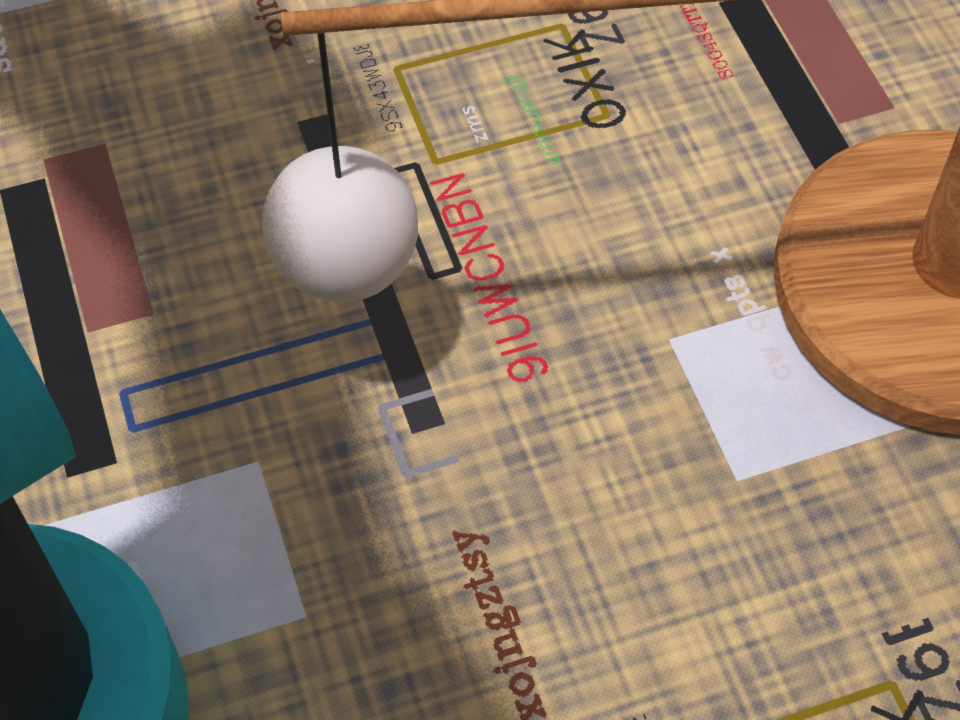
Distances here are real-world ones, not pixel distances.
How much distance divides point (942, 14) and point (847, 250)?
0.378ft

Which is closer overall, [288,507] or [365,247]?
[365,247]

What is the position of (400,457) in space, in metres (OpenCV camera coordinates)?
(-0.022, 0.027, 0.440)

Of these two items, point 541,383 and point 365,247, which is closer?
point 365,247

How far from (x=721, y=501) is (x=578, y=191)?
0.11m

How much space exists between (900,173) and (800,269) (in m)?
0.05

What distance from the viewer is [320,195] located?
393 millimetres

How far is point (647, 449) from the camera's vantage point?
44.1cm

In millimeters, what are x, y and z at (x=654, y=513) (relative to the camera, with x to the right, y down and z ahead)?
(47, 41, 431)

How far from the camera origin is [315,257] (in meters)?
0.40

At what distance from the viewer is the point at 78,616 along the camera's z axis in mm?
367

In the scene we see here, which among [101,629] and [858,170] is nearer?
[101,629]

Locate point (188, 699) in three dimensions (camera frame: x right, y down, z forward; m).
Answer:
(-0.072, 0.084, 0.400)

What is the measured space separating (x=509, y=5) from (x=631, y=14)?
0.19 metres

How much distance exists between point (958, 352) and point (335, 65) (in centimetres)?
21.3

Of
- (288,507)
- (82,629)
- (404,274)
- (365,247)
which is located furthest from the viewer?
(404,274)

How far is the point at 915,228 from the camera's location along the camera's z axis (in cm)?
46.3

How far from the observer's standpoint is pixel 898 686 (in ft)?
1.33

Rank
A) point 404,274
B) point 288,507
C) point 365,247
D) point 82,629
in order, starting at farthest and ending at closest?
point 404,274 → point 288,507 → point 365,247 → point 82,629

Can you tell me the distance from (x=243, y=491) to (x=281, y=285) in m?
0.07

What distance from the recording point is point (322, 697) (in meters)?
0.40

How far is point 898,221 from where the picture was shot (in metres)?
0.46

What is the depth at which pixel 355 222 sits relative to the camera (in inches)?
15.47
